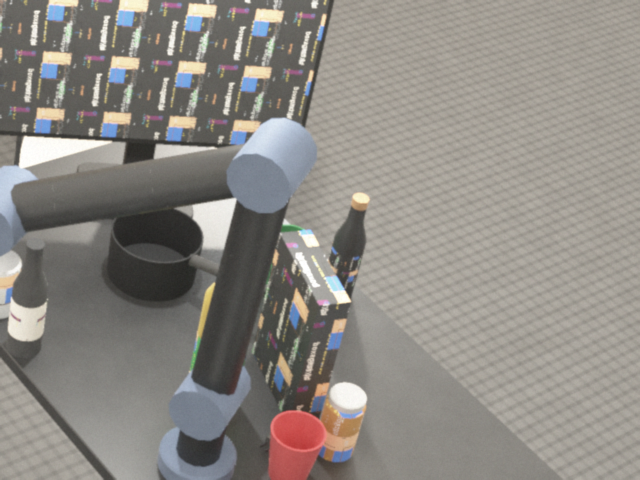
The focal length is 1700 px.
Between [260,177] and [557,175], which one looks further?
[557,175]

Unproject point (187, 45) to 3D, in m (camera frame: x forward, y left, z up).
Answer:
(3.129, 0.244, 0.359)

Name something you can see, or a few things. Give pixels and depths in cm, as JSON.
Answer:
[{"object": "box", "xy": [300, 324], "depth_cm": 282.1}]

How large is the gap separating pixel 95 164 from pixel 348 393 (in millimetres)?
846

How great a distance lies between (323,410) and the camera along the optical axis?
9.280 ft

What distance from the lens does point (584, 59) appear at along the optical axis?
232.45 inches

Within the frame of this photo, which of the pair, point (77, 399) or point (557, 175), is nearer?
point (77, 399)

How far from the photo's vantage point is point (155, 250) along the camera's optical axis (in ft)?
10.516

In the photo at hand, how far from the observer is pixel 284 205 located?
237.7 cm

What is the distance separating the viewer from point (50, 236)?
3.184 m

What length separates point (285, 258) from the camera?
2.857 metres

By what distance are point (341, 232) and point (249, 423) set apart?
421mm

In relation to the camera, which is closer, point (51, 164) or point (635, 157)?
point (51, 164)

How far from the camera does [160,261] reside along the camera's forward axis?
3.183 meters

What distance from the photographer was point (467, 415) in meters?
3.022

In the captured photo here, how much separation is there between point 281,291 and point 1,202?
594 mm

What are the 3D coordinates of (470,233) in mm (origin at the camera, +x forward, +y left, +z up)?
(4981, -442, 19)

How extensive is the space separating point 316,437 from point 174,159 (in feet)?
1.993
